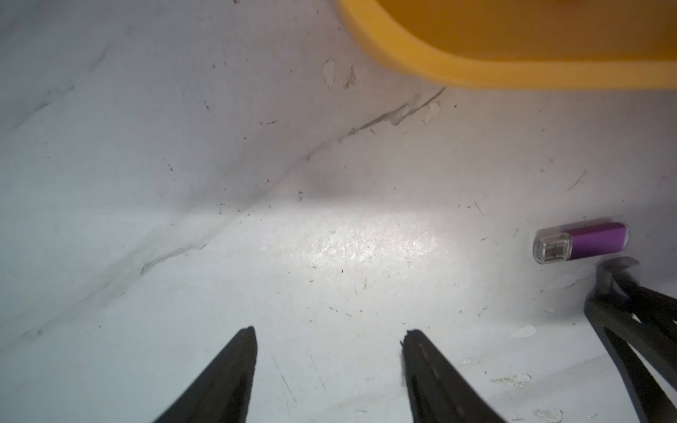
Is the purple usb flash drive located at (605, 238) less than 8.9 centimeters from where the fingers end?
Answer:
No
